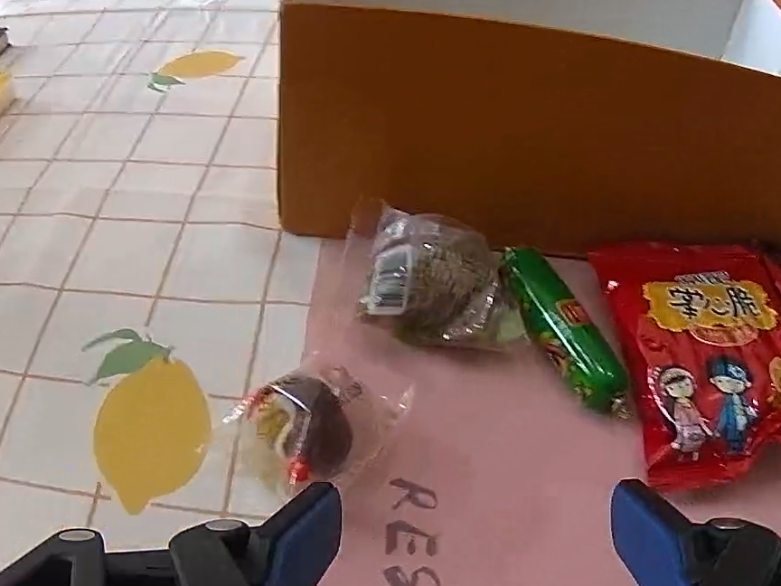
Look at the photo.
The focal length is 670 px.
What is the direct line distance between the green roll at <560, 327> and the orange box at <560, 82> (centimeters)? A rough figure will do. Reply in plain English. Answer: The orange box at <560, 82> lies at a distance from the green roll at <560, 327> of about 10 centimeters.
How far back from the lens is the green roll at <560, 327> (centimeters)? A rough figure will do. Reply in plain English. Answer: The green roll at <560, 327> has a depth from the camera of 26 centimeters.
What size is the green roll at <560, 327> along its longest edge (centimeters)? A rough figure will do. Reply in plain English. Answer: The maximum extent of the green roll at <560, 327> is roughly 9 centimeters.
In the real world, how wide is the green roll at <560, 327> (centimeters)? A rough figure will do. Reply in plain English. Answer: The green roll at <560, 327> measures 2 centimeters across.
